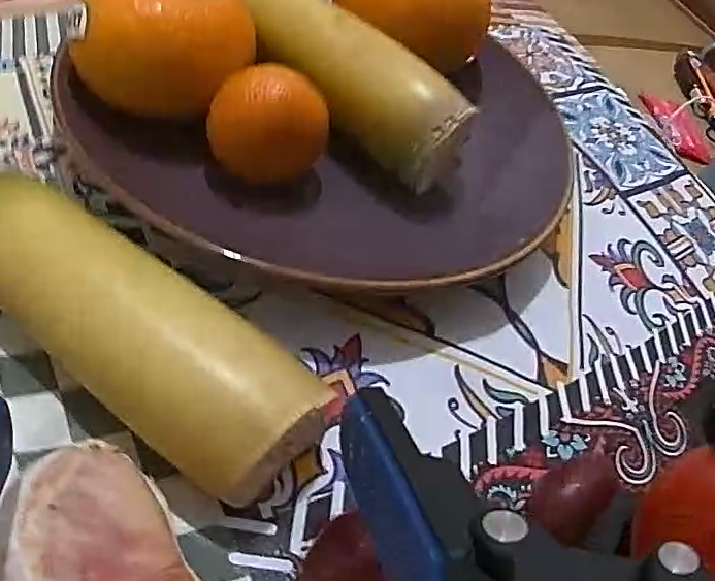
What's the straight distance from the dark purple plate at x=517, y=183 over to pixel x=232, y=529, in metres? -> 0.151 m.
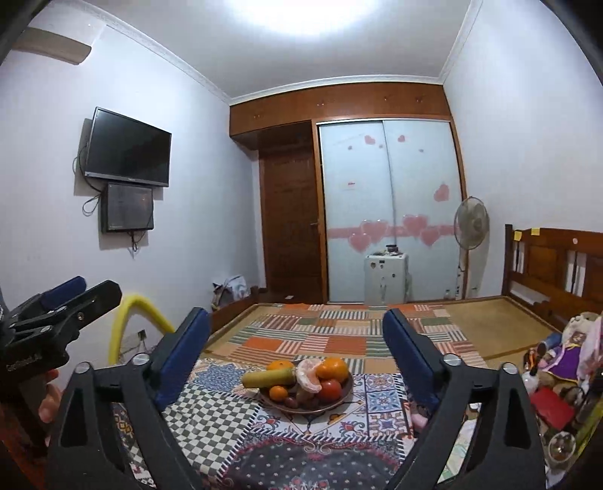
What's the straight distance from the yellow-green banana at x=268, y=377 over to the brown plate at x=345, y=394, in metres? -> 0.152 m.
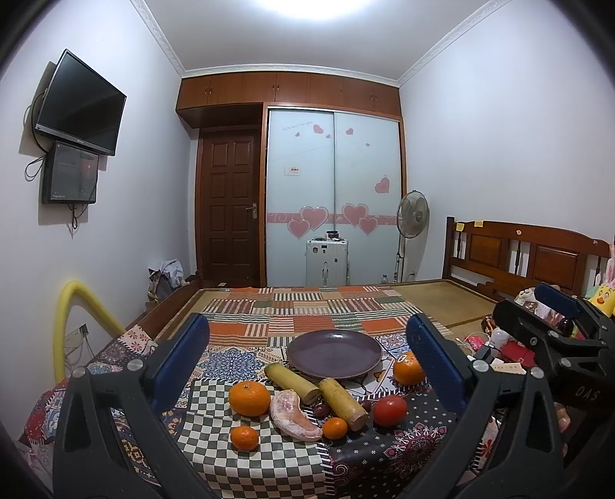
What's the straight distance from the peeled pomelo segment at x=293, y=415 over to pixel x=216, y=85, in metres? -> 2.834 m.
